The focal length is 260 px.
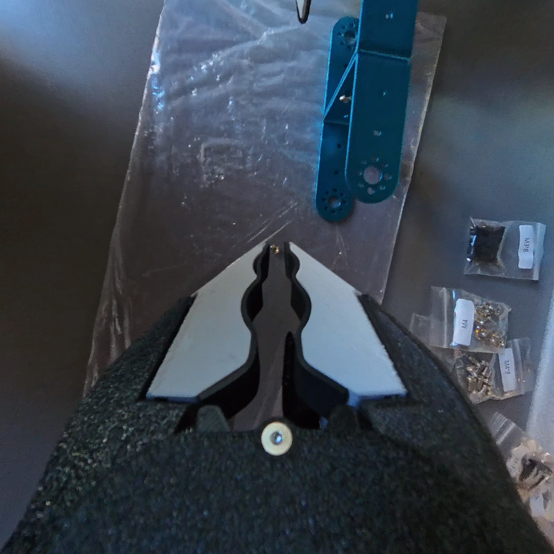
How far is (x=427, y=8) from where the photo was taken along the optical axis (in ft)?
0.552

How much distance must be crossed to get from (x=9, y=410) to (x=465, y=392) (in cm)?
29.1

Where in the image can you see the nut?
(274, 248)

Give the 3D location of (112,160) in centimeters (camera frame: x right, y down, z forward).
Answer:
(-9.9, -7.0, 15.6)

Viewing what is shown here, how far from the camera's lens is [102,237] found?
15.8cm

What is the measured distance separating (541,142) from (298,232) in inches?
7.31

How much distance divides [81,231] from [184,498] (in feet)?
0.539

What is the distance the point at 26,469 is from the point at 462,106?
14.23 inches

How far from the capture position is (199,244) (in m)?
0.164

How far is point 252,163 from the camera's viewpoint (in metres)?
0.164

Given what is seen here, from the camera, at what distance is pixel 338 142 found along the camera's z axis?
0.166m

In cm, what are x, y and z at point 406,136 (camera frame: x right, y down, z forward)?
(8.7, -9.4, 17.2)

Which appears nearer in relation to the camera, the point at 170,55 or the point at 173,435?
the point at 173,435

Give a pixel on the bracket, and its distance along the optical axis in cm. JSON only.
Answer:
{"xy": [369, 122], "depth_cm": 11.3}

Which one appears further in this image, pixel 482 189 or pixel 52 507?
pixel 482 189

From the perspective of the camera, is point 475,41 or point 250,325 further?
point 475,41

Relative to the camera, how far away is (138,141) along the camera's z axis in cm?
15.7

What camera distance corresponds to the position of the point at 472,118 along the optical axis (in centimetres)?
17.5

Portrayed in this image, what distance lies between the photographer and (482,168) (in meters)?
0.178
